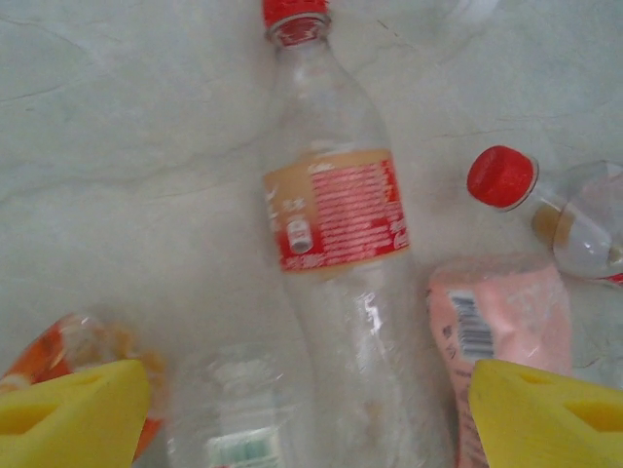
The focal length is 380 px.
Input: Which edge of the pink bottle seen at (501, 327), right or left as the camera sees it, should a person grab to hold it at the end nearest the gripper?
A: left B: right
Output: A
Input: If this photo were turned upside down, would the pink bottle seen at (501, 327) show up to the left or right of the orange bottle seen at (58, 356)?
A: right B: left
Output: B
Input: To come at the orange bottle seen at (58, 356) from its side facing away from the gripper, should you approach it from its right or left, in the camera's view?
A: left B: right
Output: A
